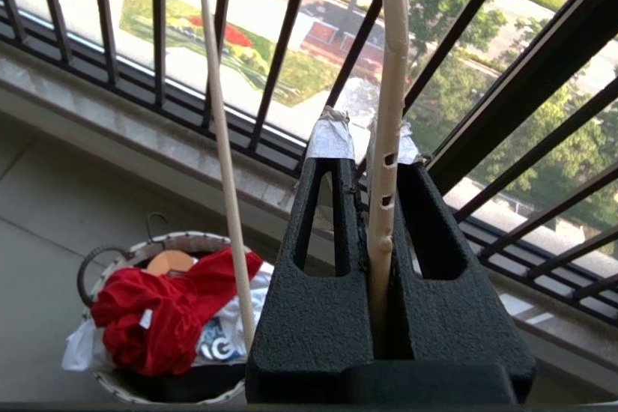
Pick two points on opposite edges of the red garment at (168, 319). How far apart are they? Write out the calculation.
True span ~ 18.8 cm
Endpoints: (160, 275), (179, 374)
Apparent span = sqrt((179 - 160)**2 + (374 - 275)**2) = 101 px
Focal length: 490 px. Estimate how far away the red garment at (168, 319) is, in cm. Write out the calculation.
Depth = focal length * true span / apparent span = 490 * 18.8 / 101 = 91.2 cm
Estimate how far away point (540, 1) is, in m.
0.687
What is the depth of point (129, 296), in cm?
86.7
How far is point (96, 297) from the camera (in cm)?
93.3
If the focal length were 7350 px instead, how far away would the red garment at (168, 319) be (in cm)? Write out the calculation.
Depth = focal length * true span / apparent span = 7350 * 18.8 / 101 = 1368.1 cm
